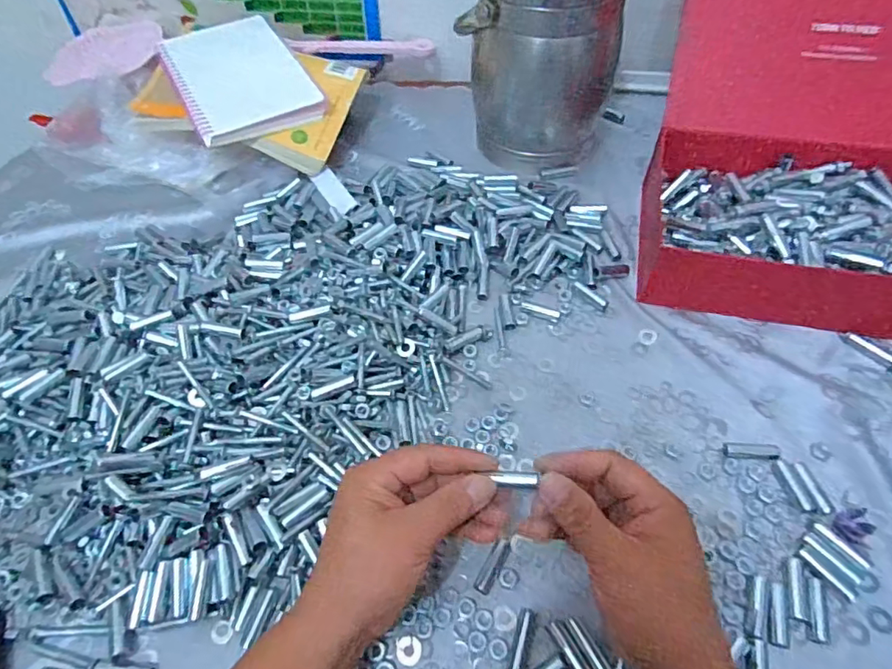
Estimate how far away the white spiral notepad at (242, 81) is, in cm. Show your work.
Endpoints: (161, 42), (325, 110)
Actual size ≈ 21.9 cm
Size in pixels = √((325 - 161)² + (110 - 42)²) = 178 px
Focal length ≈ 540 px
Depth = focal length · actual size / size in pixels = 540 · 21.9 / 178 = 66.4 cm
